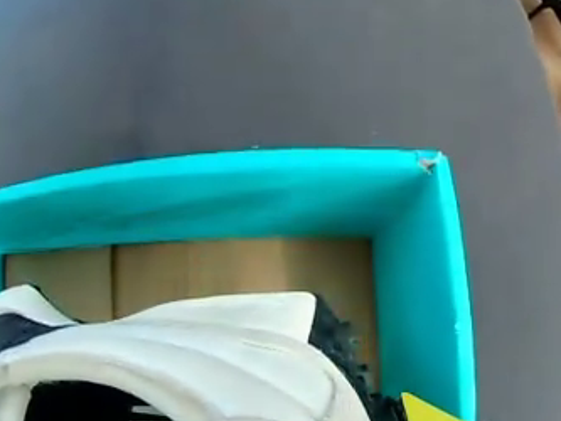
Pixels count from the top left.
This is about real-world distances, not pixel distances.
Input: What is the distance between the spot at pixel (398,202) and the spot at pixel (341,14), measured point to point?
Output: 0.255 meters
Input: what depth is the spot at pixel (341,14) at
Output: 0.335 meters
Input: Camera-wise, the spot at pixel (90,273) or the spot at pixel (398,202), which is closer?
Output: The spot at pixel (398,202)
